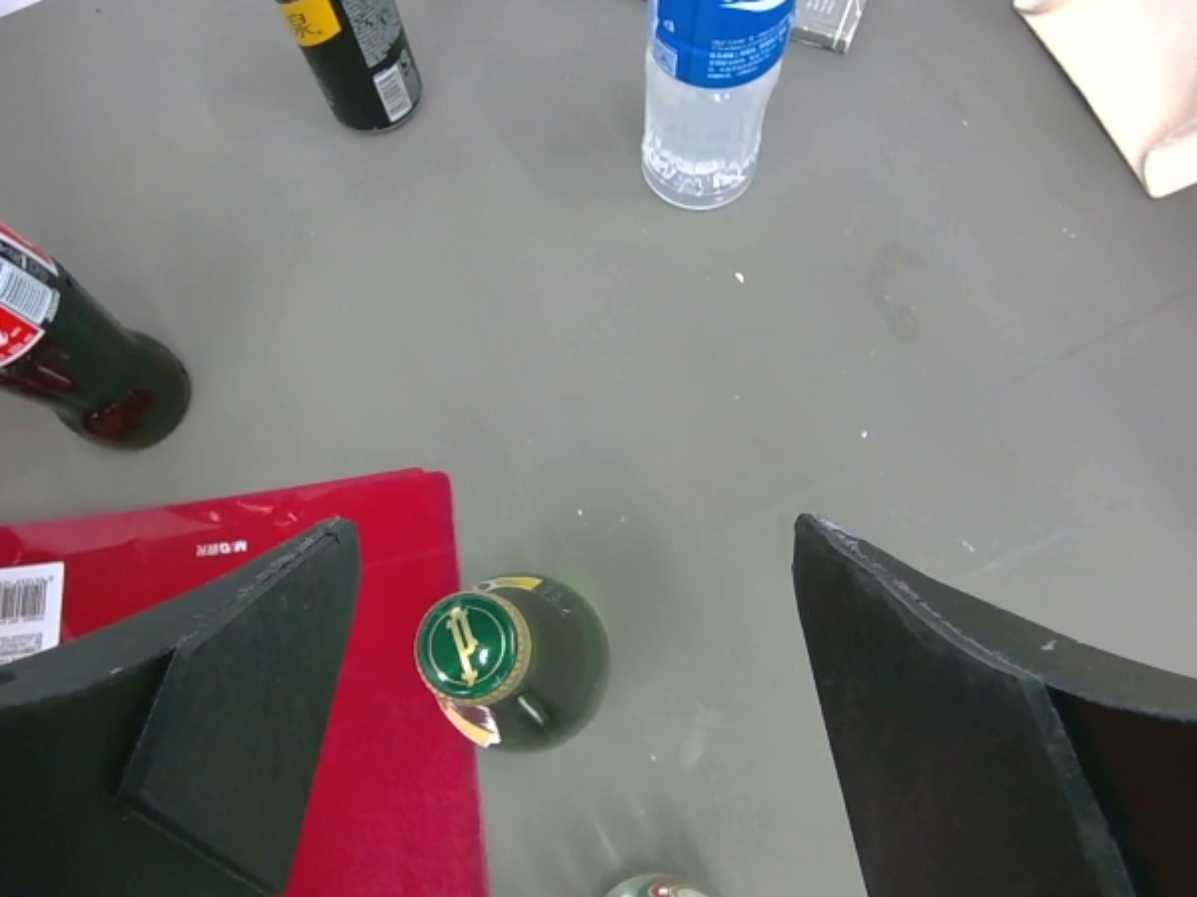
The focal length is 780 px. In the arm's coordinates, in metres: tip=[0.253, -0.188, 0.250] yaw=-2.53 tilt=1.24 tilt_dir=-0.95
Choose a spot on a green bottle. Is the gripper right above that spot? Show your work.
Green bottle: at (512, 660)
Spot straight below the gripper: (591, 628)
Gap right in the picture: about -0.018 m
Gap up in the picture: about -0.018 m
Picture right, in the arm's axes = (cos(yaw), sin(yaw)) = (cos(-2.53), sin(-2.53)) = (-0.819, -0.574)
Picture up, in the arm's axes = (-sin(yaw), cos(yaw)) = (0.574, -0.819)
Move = gap right * picture right + gap up * picture up = -0.018 * (-0.819, -0.574) + (-0.018) * (0.574, -0.819) = (0.004, 0.025) m
Target = tip + move = (0.253, -0.188) + (0.004, 0.025) = (0.257, -0.163) m
Length of the move = sqrt(0.004^2 + 0.025^2) = 0.025 m
Lined up (within 0.02 m)? 0.025 >= 0.02, so no
